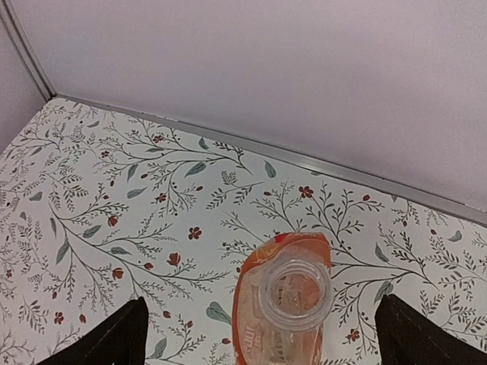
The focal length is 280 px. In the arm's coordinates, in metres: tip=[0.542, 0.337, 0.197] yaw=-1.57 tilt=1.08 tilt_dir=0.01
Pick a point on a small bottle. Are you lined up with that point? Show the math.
Small bottle: at (283, 297)
Going straight down, the gripper lands at: (262, 318)
Gap right in the image: about 0.008 m
Gap up in the image: about 0.007 m
Image right, in the arm's axes = (cos(yaw), sin(yaw)) = (cos(-1.57), sin(-1.57)) = (0.001, -1.000)
Image up, in the arm's axes = (-sin(yaw), cos(yaw)) = (1.000, 0.001)
Move = gap right * image right + gap up * image up = 0.008 * (0.001, -1.000) + 0.007 * (1.000, 0.001) = (0.007, -0.008) m
Goal = tip + move = (0.542, 0.337) + (0.007, -0.008) = (0.549, 0.329) m
Length of the move = sqrt(0.007^2 + (-0.008)^2) = 0.011 m
Lined up (within 0.02 m)? 0.011 < 0.02, so yes
